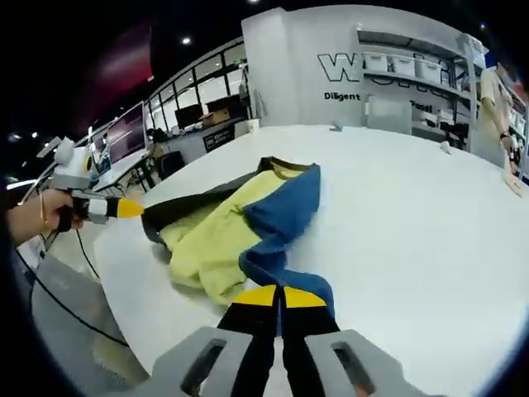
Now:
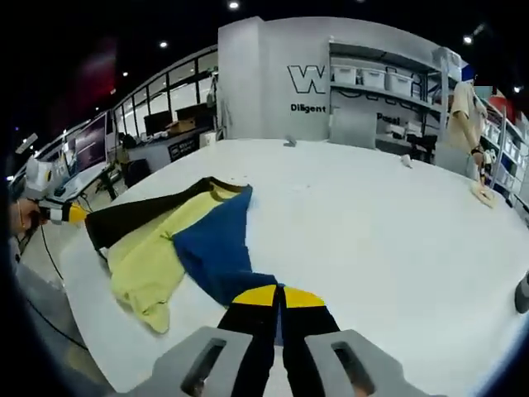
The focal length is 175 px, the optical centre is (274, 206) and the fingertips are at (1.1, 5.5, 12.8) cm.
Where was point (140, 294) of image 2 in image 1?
[214, 274]
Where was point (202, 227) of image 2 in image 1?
[273, 201]
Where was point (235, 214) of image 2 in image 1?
[306, 188]
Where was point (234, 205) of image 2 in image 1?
[303, 181]
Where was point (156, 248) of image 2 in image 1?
[225, 223]
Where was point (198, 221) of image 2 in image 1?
[269, 195]
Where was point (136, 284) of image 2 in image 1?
[205, 265]
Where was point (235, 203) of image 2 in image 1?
[305, 179]
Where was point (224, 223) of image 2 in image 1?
[295, 197]
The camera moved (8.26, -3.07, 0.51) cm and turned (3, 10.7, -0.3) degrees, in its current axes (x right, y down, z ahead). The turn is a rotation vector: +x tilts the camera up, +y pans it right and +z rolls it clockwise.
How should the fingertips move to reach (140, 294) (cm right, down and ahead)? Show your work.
In image 1: (214, 274)
Lens distortion: too large to triangulate
Depth by eye ~ 19.0 cm
Right of the camera ~ -21.1 cm
Down from the camera ~ 13.7 cm
From the fingertips = (right, down, depth) - fingertips = (-21.1, 13.7, 19.0) - (1.1, 5.5, 12.8) = (-22.2, 8.2, 6.2) cm
Between the fingers? no
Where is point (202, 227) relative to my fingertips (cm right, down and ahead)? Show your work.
In image 1: (273, 201)
Lens distortion: too large to triangulate
Depth by eye ~ 31.0 cm
Right of the camera ~ -13.5 cm
Down from the camera ~ 3.8 cm
From the fingertips = (right, down, depth) - fingertips = (-13.5, 3.8, 31.0) - (1.1, 5.5, 12.8) = (-14.6, -1.7, 18.2) cm
Between the fingers? no
